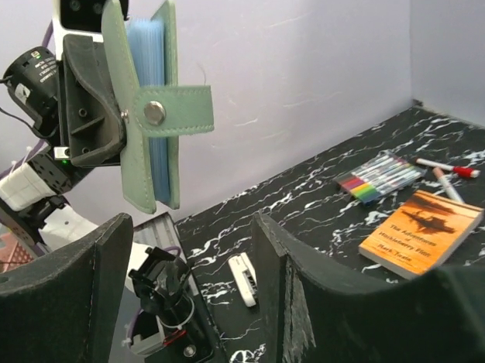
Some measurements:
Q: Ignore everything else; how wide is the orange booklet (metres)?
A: 0.117
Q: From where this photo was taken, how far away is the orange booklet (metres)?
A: 0.547
